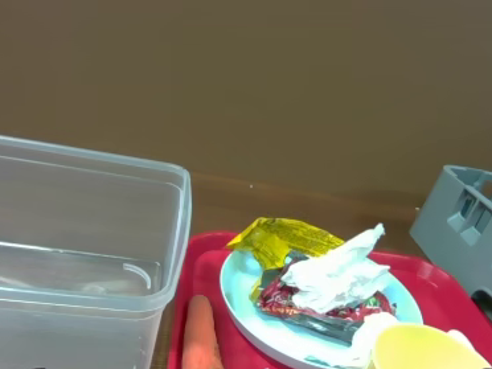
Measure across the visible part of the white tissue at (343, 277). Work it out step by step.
True size ≈ 4.9 cm
Edge pixels: (331, 251), (355, 303)
Size in the image = √((355 - 331)² + (303 - 251)²) = 57 px
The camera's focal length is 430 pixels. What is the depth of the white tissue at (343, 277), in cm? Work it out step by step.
Distance = focal length · true size / size in the image = 430 · 4.9 / 57 = 37.0 cm
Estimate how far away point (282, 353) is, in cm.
31.3
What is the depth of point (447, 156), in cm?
64.1
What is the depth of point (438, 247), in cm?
52.6
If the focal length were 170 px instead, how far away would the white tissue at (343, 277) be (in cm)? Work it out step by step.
Distance = focal length · true size / size in the image = 170 · 4.9 / 57 = 14.6 cm
